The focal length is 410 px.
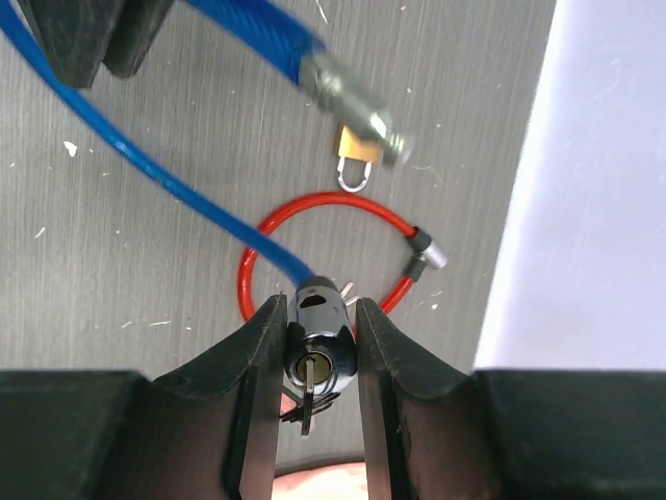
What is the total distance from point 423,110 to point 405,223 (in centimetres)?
12.5

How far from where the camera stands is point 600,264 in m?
0.484

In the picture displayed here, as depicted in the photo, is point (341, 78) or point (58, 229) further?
point (58, 229)

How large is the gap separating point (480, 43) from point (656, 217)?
274 mm

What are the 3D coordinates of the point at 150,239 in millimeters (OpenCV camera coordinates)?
(-145, -13, 333)

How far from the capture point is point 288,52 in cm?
9.7

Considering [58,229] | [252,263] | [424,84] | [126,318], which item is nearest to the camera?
[58,229]

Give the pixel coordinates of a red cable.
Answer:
[324, 199]

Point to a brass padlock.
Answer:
(356, 146)

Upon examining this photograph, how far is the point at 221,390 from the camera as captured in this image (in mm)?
65

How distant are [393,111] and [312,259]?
177 mm

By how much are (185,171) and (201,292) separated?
0.106m

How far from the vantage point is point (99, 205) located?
30.9cm

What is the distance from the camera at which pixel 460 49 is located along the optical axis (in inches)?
17.97

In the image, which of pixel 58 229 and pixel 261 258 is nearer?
pixel 58 229

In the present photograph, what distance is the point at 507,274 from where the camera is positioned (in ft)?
1.901

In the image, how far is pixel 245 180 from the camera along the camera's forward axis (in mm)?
363

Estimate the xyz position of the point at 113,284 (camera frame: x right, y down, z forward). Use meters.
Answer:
(-0.172, 0.024, 0.327)

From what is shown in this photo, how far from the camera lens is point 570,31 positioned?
20.59 inches
